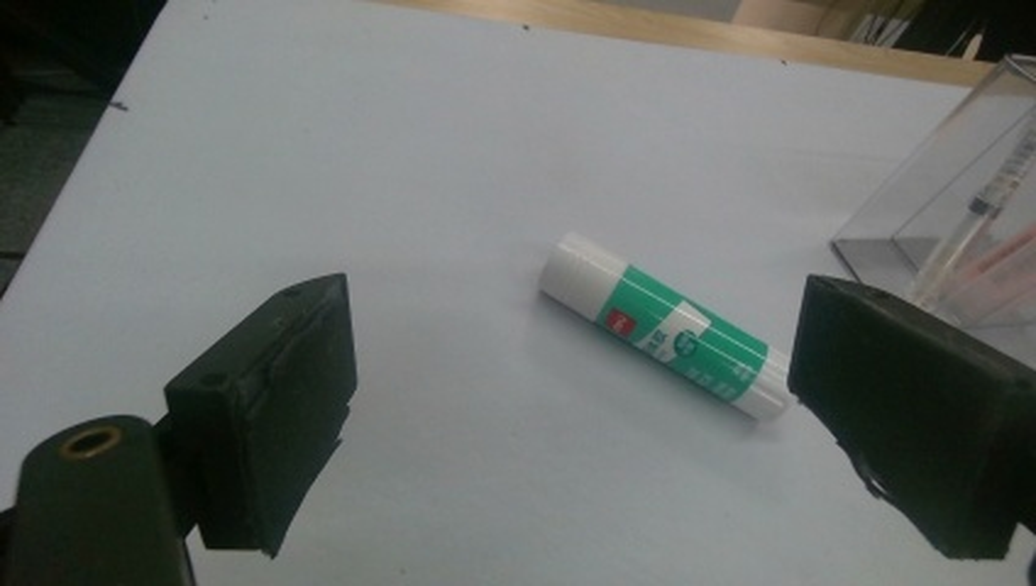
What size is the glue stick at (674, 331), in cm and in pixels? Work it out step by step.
Physical size ≈ 9.7 cm
Edges: (550, 256), (793, 402)
Apparent size = √((793 - 550)² + (402 - 256)²) = 283 px
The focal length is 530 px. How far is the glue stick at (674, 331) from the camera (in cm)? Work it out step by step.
Depth = focal length × physical size / apparent size = 530 × 9.7 / 283 = 18.2 cm
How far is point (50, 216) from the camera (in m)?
0.189
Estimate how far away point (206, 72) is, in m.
0.254
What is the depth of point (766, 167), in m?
0.304
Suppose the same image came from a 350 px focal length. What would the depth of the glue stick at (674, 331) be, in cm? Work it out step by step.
Depth = focal length × physical size / apparent size = 350 × 9.7 / 283 = 12.0 cm
